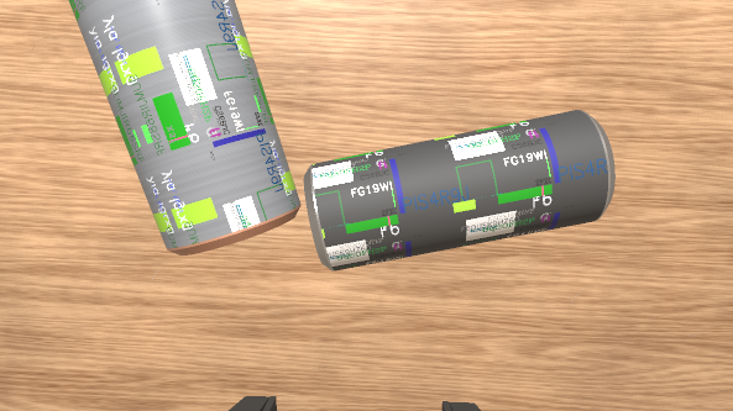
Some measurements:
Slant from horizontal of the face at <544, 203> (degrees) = 20
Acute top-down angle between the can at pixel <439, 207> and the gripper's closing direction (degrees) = 11
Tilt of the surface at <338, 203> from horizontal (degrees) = 20
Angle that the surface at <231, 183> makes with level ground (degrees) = 23
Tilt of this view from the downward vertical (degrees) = 8
